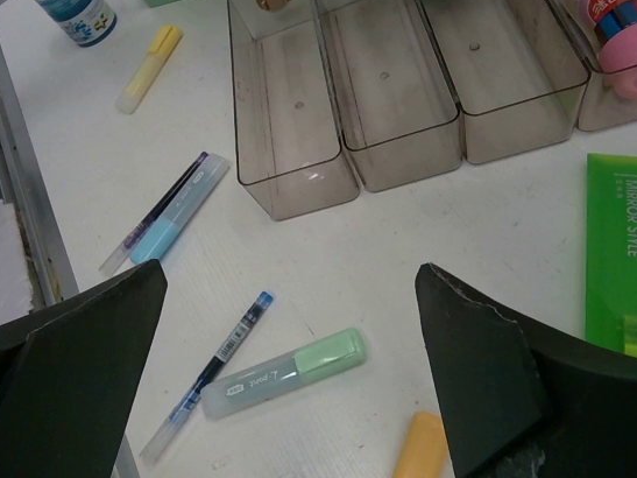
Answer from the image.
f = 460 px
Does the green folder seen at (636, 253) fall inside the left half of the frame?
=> no
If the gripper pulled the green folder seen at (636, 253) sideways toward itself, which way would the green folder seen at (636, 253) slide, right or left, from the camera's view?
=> left
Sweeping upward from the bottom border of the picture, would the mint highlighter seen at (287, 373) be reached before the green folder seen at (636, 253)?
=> yes
